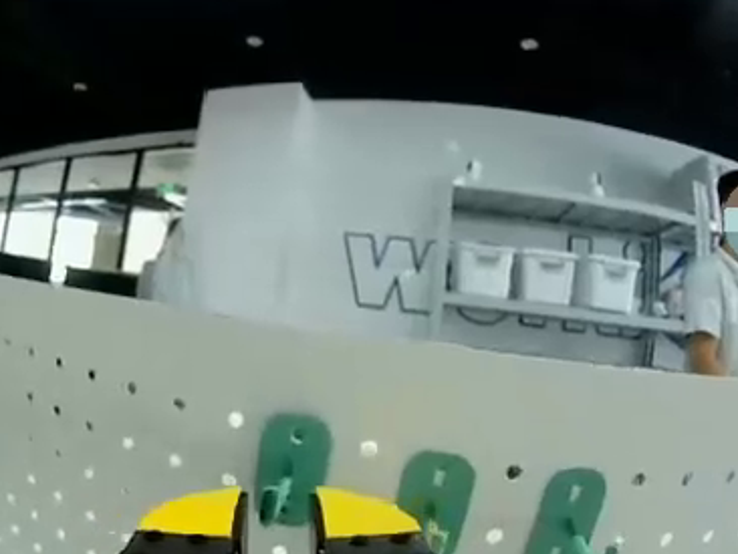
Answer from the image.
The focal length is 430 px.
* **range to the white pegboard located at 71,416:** 0.5 feet
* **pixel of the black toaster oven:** Not in view
